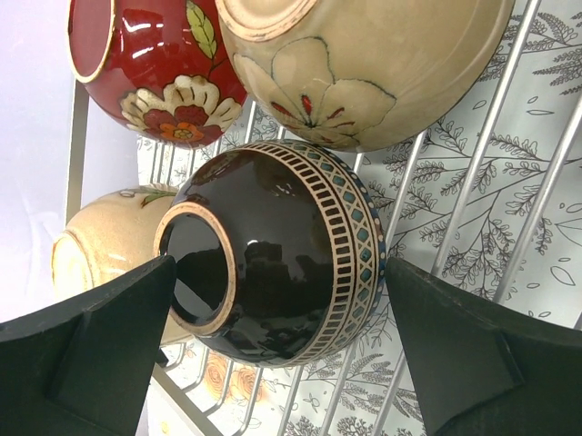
State whether the gripper appears to the left or right of the beige bowl seen at (x=356, y=74) in the photo.
left
Where the beige bowl seen at (x=356, y=74) is the reference, is the red bowl seen at (x=150, y=61) right or left of it in the photo?
left
hey, quick one: if someone slid the red bowl seen at (x=150, y=61) over to the beige bowl seen at (x=356, y=74), would it be getting closer to the camera or farther from it?
closer
